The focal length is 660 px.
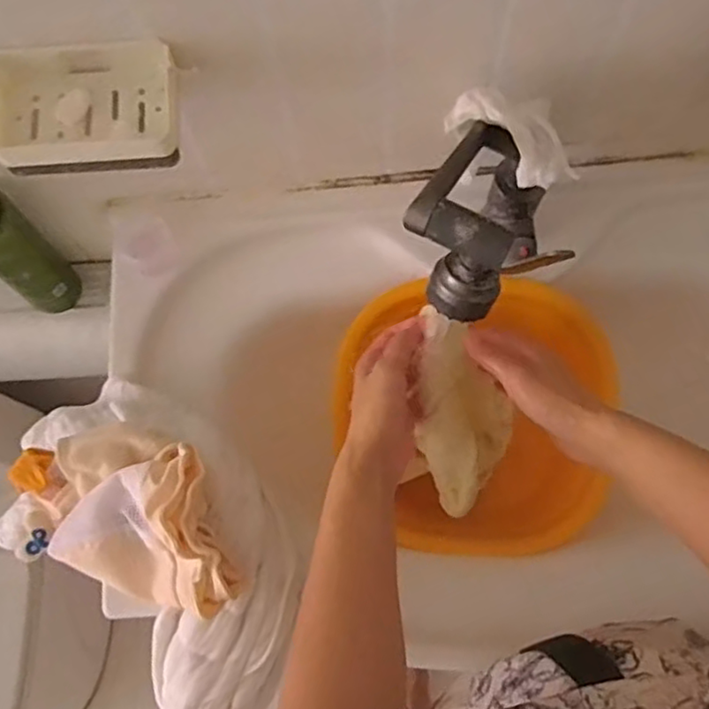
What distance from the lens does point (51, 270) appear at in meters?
0.734

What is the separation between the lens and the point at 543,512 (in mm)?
677

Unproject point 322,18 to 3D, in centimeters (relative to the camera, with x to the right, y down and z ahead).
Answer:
(-2.3, -24.6, 50.0)

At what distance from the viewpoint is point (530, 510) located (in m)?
0.678

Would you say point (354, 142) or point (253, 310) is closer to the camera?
point (354, 142)

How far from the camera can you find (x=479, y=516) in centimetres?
67.8

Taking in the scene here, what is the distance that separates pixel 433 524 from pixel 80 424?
35.8cm

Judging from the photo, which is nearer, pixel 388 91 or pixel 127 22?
pixel 127 22

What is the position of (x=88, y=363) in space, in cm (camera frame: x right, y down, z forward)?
(-34.2, 1.2, 85.5)

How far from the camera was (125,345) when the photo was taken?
0.679 metres

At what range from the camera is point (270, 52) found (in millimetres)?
541

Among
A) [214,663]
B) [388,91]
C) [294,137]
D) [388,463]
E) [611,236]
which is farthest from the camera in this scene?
[611,236]

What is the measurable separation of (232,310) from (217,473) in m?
0.218

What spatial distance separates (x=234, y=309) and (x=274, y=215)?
0.360ft

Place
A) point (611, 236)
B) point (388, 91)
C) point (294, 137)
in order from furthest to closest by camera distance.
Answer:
point (611, 236) > point (294, 137) > point (388, 91)

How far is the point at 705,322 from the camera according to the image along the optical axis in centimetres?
70.6

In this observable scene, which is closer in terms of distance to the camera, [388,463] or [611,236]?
[388,463]

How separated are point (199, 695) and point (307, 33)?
20.79 inches

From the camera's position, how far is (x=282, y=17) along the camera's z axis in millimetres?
500

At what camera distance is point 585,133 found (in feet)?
2.178

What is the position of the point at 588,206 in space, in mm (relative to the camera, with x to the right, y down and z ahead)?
(250, -157, 710)

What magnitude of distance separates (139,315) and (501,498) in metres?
0.422

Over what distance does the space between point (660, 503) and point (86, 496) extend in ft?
1.404
